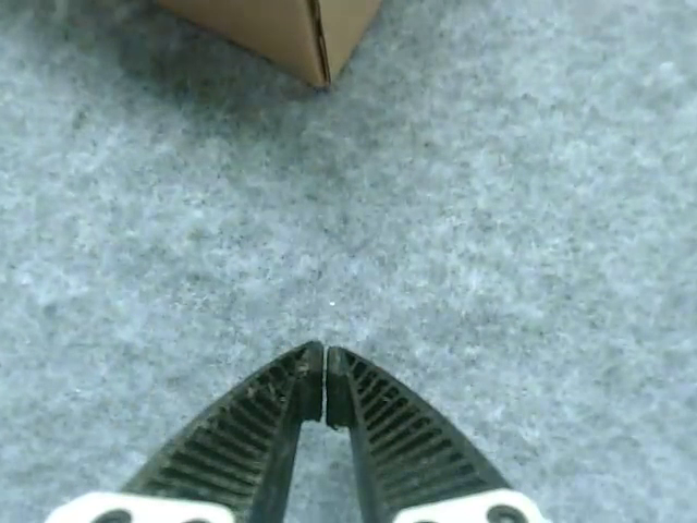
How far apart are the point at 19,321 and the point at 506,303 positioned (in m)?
0.145

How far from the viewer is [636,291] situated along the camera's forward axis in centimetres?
14.0

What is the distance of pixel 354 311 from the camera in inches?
5.64

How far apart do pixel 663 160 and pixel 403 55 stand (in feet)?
0.280

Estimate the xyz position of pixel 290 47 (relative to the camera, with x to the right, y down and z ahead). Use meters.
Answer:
(-0.020, -0.062, 0.143)

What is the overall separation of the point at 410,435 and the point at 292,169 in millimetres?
91

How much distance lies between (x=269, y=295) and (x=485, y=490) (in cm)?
8.6

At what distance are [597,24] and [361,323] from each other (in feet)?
0.395

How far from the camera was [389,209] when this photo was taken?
14.8cm

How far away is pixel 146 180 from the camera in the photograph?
0.505 feet

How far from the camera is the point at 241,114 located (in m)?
0.156

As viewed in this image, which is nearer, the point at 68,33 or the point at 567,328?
the point at 567,328

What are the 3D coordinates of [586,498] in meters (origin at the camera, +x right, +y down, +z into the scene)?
(0.060, 0.063, 0.131)

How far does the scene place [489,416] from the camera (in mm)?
136

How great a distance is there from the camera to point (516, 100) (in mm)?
153

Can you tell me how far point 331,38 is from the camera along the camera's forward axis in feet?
0.451

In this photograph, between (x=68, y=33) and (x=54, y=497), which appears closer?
(x=54, y=497)

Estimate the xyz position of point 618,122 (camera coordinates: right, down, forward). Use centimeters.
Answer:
(7.8, -4.2, 15.0)

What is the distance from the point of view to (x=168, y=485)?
0.261ft

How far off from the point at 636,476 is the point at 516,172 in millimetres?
90
